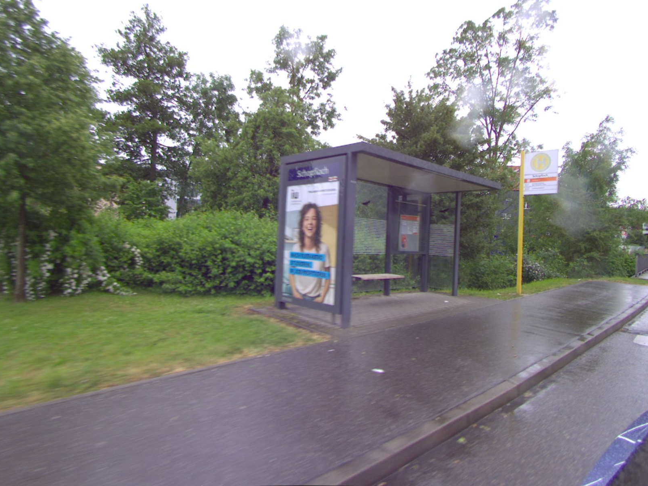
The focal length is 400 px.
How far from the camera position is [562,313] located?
7.71m

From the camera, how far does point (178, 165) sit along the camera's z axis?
28092 millimetres

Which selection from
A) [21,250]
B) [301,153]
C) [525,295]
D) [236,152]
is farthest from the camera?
[236,152]

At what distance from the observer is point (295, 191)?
641cm

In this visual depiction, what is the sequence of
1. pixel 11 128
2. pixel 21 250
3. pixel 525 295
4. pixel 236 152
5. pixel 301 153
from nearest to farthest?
1. pixel 301 153
2. pixel 11 128
3. pixel 21 250
4. pixel 525 295
5. pixel 236 152

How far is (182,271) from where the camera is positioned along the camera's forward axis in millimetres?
10971

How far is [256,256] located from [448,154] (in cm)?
808

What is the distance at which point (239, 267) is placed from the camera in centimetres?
1033

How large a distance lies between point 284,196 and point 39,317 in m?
4.74

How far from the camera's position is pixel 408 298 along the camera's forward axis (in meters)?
8.35

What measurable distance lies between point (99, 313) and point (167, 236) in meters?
3.54

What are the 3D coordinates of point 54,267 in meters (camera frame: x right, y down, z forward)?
(-6.19, 0.55, 9.00)

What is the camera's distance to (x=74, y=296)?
9.24 m

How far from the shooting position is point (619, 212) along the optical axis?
19300mm

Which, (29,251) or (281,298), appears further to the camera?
(29,251)

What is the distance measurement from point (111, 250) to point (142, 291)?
1.35 metres

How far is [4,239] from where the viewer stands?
8.93 m

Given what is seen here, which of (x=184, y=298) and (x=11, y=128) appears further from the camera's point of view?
(x=184, y=298)

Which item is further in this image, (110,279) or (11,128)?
(110,279)

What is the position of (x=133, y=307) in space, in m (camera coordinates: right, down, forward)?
(-3.96, 1.28, 8.21)

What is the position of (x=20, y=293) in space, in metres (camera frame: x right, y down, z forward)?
(-6.46, 1.04, 8.32)

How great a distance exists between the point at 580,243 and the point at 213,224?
15495 mm

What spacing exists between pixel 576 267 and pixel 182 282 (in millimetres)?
15456
